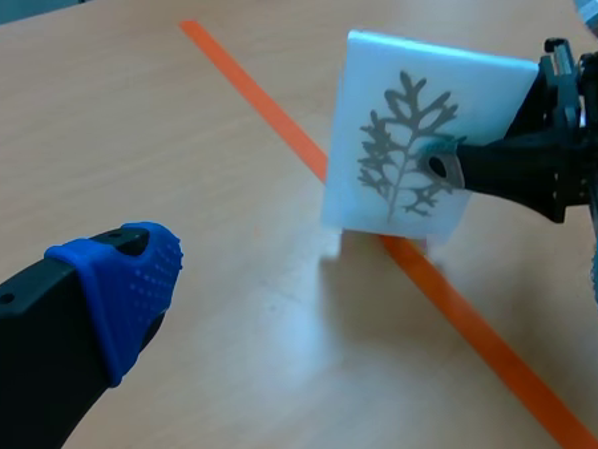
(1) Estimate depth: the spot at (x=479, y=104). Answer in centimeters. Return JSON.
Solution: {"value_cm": 26.0}
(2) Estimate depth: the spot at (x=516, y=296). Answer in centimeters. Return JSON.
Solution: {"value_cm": 34.6}
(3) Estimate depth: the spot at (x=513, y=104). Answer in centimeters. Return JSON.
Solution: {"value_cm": 25.7}
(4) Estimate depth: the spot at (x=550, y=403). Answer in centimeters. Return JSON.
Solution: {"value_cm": 29.9}
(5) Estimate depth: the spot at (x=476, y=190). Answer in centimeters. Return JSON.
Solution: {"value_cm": 28.0}
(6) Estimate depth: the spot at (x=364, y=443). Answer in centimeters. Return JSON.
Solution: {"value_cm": 29.1}
